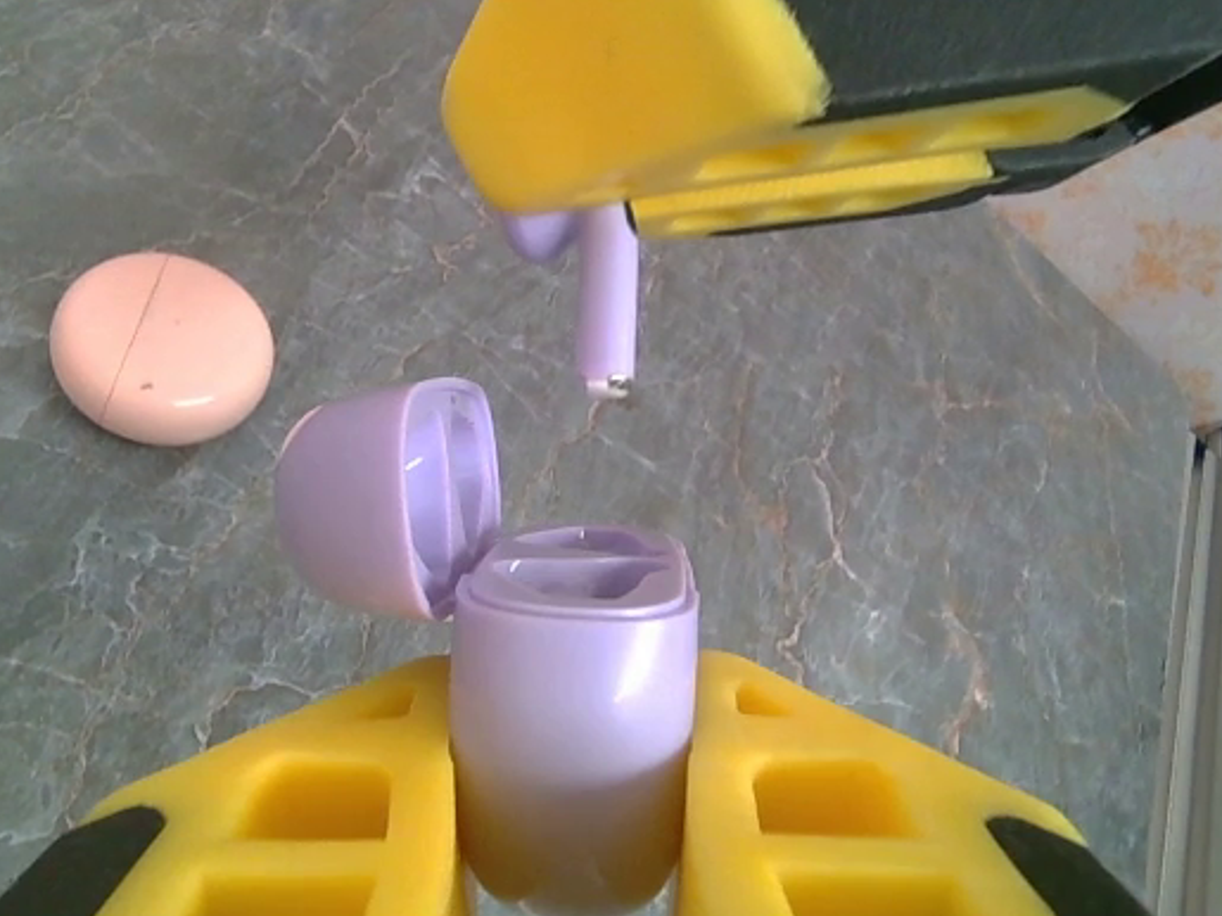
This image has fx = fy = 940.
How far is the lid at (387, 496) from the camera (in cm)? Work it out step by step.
True size ≈ 1.8 cm
Edge pixels: (387, 390), (387, 613)
Size in pixels = 613 - 390 = 223 px
Distance = focal length · true size / size in pixels = 940 · 1.8 / 223 = 7.6 cm
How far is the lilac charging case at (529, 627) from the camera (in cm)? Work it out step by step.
True size ≈ 4.3 cm
Edge pixels: (392, 391), (670, 869)
Size in pixels = √((670 - 392)² + (869 - 391)²) = 553 px
Distance = focal length · true size / size in pixels = 940 · 4.3 / 553 = 7.3 cm
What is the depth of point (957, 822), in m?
0.059
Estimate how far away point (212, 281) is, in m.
0.229
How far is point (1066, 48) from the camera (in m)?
0.073
